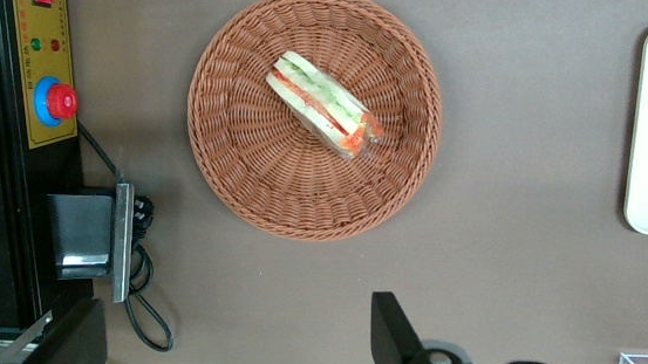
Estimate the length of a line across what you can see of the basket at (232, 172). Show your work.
True span ~ 29.0 cm
Opposite edges: (188, 115), (441, 115)
Span in pixels = 441 - 188 = 253 px
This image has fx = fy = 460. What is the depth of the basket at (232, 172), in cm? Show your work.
Distance = focal length * true span / span in pixels = 460 * 29.0 / 253 = 52.7 cm
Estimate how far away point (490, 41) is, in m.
0.546
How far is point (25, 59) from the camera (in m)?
0.478
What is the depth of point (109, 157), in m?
0.604
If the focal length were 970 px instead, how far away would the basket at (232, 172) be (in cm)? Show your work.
Distance = focal length * true span / span in pixels = 970 * 29.0 / 253 = 111.2 cm
